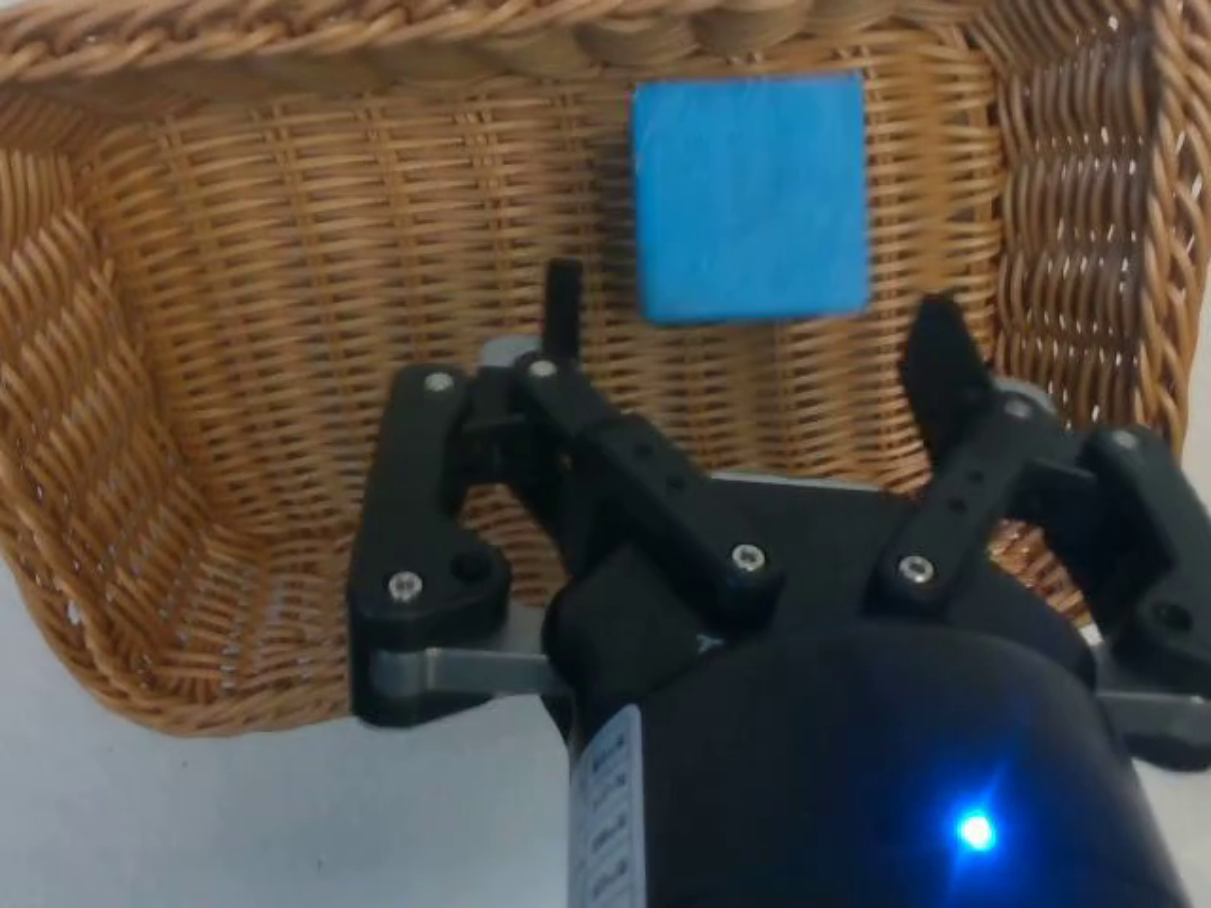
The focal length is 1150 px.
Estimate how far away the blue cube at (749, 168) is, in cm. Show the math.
Actual size ≈ 5.1 cm
Edges: (745, 79), (756, 319)
Apparent size = √((756 - 745)² + (319 - 79)²) = 240 px
Distance = focal length × actual size / apparent size = 1150 × 5.1 / 240 = 24.4 cm
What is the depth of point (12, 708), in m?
0.404
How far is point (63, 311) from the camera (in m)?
0.293
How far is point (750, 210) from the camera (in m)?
0.252
